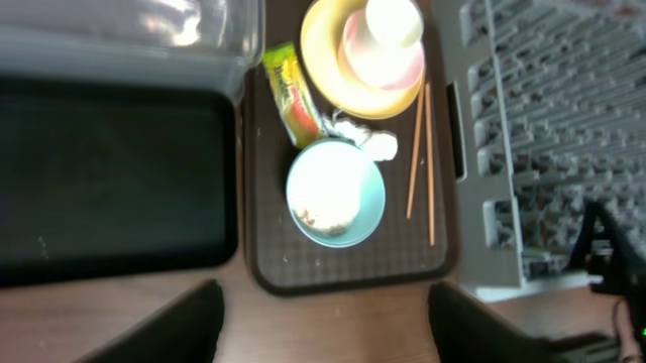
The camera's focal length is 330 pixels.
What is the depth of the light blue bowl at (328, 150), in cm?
38.3
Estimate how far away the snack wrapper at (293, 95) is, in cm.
41.7
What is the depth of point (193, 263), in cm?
34.7
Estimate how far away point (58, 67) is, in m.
0.270
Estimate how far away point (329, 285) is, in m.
0.398
